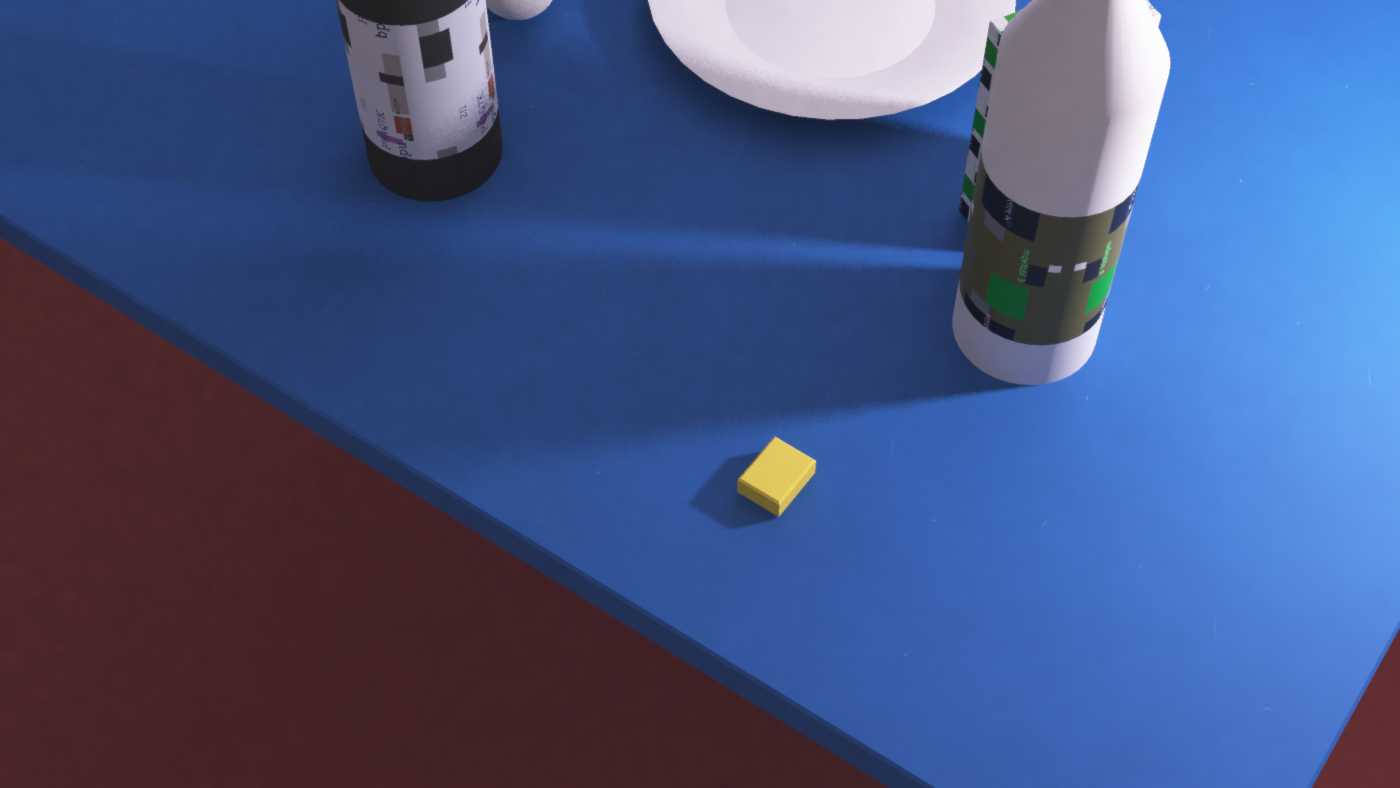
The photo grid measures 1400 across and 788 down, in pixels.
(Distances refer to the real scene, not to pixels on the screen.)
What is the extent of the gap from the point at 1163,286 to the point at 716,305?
278mm

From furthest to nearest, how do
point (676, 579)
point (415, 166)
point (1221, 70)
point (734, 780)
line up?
point (734, 780)
point (1221, 70)
point (415, 166)
point (676, 579)

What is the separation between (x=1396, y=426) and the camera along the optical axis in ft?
3.857

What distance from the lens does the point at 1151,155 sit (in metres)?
1.299

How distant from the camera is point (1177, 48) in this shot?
53.36 inches

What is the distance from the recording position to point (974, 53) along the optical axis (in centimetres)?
132.9

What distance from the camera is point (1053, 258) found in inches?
43.11

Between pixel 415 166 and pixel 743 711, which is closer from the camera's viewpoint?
pixel 415 166

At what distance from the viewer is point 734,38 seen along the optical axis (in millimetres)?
1354

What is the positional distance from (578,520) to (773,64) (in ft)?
1.237

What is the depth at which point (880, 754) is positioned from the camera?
3.460ft

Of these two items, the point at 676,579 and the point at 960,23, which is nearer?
the point at 676,579

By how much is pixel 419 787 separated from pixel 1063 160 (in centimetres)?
119.4

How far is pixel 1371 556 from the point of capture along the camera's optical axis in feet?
3.688

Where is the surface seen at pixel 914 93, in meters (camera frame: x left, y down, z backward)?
(-0.141, -0.198, -1.308)

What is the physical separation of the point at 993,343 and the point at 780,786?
0.934 meters

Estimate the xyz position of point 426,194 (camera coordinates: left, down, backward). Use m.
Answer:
(0.175, -0.127, -1.271)
